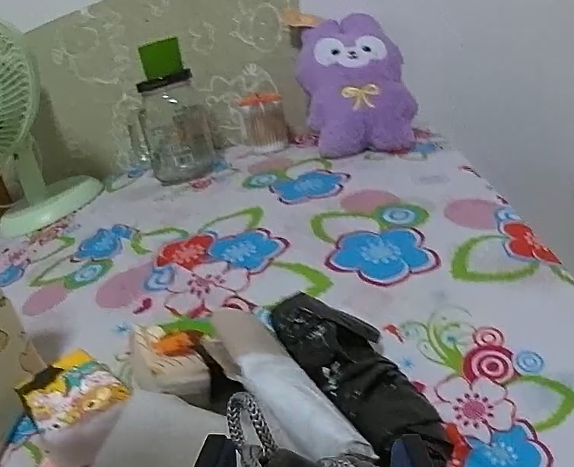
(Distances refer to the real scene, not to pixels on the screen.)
**From point x=545, y=92, how far is point x=573, y=366? Roughly is fine.**
~24in

**Checking: how far is point x=79, y=20 from my camera right now? Roughly is fine.**
~25in

**From the camera, how far is point x=370, y=356? Roughly is fine.**
~8in

